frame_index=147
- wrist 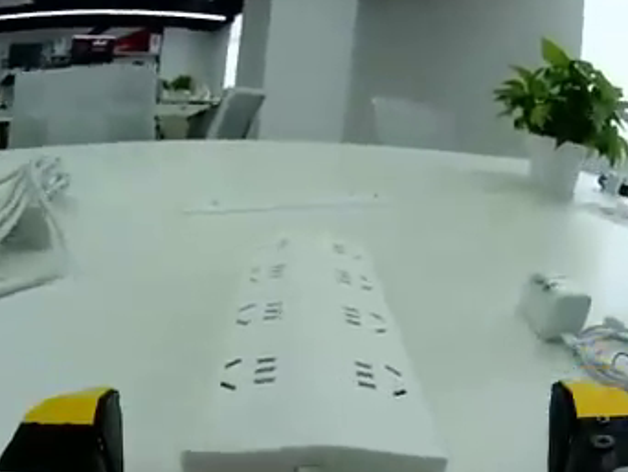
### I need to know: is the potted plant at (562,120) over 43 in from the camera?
No.

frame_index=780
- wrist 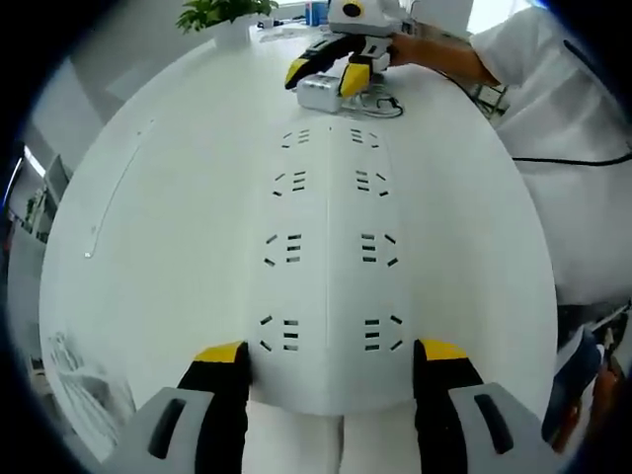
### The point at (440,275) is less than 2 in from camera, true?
No.

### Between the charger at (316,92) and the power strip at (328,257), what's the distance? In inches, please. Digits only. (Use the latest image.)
6.9

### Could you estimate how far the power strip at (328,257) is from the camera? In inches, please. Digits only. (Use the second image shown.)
3.9

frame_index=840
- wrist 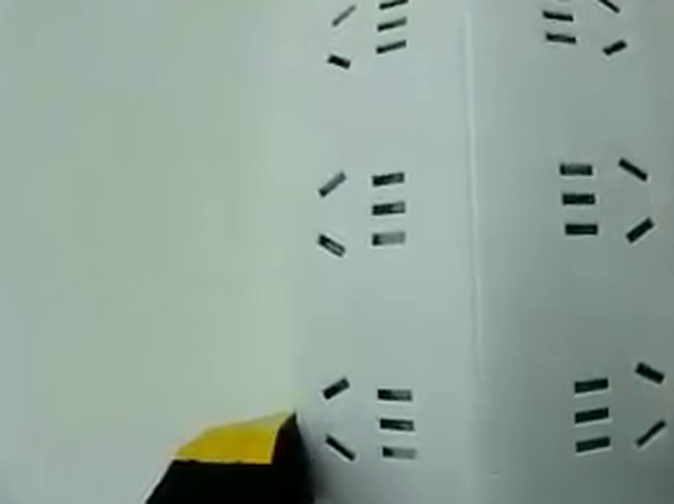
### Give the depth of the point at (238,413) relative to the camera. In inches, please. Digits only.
5.6

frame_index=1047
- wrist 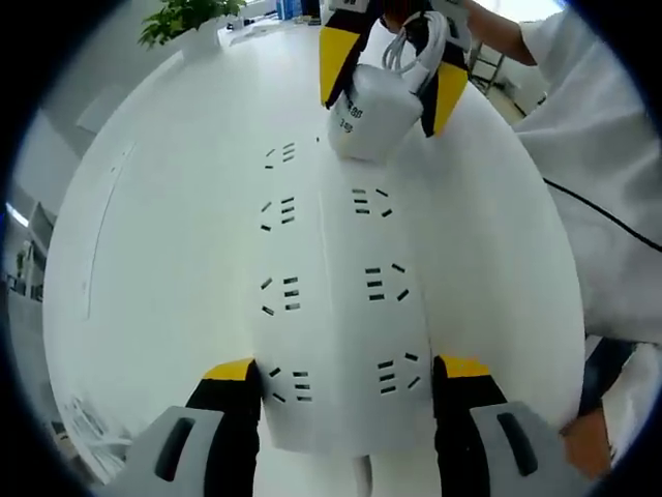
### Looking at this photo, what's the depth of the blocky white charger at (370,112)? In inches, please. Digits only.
3.4

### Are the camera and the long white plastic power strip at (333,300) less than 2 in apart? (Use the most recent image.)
No.

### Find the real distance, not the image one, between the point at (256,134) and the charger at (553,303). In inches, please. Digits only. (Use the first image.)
103.4

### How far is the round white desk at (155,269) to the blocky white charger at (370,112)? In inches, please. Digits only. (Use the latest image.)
7.8

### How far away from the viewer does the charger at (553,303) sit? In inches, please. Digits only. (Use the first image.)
8.4

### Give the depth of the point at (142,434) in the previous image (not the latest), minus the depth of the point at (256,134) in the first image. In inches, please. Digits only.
-98.9

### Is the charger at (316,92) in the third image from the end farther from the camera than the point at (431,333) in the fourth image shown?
Yes.

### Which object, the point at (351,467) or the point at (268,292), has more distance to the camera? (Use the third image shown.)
point at (268,292)

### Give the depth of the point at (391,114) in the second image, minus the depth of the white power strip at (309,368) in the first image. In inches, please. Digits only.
1.9

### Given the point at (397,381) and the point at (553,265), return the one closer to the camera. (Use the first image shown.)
point at (397,381)

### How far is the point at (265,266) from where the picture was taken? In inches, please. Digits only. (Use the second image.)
4.1

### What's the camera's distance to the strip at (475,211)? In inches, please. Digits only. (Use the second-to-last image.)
3.7

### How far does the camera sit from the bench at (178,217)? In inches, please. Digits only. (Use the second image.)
6.1

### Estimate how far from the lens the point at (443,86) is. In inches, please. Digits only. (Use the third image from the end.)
9.9

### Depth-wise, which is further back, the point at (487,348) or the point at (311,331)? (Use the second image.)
point at (487,348)

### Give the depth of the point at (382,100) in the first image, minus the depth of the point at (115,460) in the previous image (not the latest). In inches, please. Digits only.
49.2

